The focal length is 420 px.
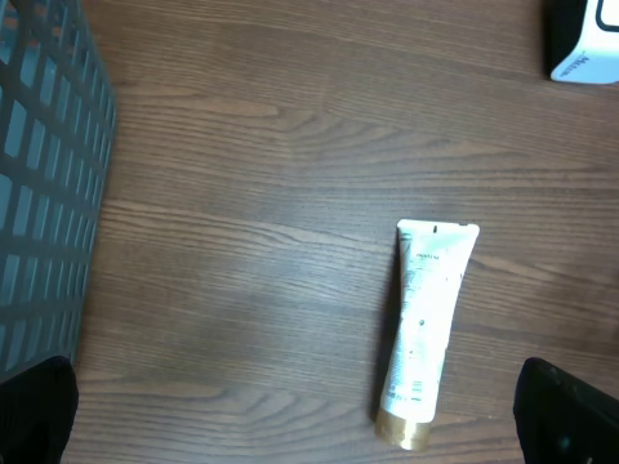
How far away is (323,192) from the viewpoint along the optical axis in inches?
16.92

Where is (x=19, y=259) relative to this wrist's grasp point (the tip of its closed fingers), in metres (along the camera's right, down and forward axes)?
(-0.147, -0.019, 0.117)

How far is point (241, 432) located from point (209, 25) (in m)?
0.410

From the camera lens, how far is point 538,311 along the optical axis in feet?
1.484

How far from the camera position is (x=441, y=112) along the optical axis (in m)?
0.462

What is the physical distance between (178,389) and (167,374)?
0.018 meters

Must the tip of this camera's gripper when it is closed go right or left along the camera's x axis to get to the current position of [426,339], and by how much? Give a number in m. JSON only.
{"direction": "right", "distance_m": 0.111}

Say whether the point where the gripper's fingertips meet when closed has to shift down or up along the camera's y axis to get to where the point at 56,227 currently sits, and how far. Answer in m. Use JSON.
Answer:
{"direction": "up", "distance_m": 0.037}

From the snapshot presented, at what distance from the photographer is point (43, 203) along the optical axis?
235 mm

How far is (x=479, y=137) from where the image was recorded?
46.5 cm

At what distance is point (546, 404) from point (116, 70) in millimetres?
451

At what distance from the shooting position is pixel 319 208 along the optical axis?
1.402 feet

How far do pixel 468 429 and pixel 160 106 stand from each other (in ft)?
1.475

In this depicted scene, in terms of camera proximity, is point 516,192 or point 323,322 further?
point 516,192

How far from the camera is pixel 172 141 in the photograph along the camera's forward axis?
41.1 cm

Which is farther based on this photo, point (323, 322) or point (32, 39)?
point (323, 322)

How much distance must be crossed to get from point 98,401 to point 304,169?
296mm

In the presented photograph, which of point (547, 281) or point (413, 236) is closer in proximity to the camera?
point (413, 236)

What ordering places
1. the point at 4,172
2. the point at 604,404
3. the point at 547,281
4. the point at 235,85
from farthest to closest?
1. the point at 547,281
2. the point at 235,85
3. the point at 4,172
4. the point at 604,404

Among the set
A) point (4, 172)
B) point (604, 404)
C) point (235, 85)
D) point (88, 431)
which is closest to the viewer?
point (604, 404)

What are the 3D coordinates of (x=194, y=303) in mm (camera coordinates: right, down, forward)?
(-111, 69, 397)

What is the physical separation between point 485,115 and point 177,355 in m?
0.410

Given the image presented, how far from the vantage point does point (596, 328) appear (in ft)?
1.511

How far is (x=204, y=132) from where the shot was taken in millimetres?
418

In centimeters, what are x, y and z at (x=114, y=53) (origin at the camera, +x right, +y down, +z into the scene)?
(-19.8, -18.0, 41.2)

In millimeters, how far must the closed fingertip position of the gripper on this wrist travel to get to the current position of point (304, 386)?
331

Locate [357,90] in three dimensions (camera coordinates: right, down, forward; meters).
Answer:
(0.051, -0.150, 0.449)
